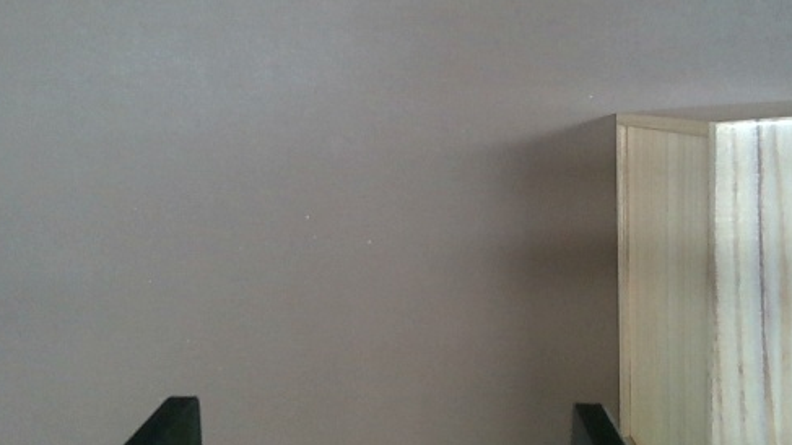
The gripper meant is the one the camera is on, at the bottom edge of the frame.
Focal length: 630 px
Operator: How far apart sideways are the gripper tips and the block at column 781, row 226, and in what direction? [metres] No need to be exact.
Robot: 0.25 metres right
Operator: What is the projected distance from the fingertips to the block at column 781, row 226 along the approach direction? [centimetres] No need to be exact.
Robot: 25 centimetres
